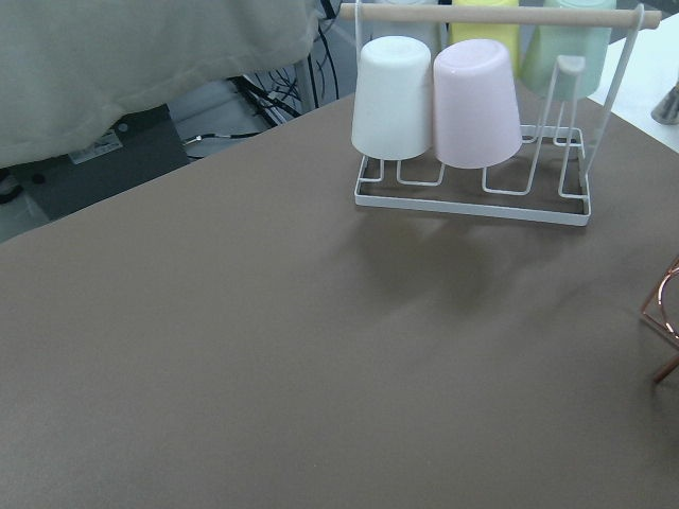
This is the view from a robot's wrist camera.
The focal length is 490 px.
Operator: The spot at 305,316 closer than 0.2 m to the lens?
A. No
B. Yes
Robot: A. No
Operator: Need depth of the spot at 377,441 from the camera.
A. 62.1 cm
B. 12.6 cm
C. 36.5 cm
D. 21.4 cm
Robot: C. 36.5 cm
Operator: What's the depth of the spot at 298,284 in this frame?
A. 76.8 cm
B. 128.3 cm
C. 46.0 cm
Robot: C. 46.0 cm
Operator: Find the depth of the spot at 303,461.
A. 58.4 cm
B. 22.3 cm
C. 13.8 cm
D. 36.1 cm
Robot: D. 36.1 cm
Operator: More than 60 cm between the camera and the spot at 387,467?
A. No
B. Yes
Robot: A. No
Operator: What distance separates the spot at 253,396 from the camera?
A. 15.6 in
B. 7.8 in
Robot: A. 15.6 in
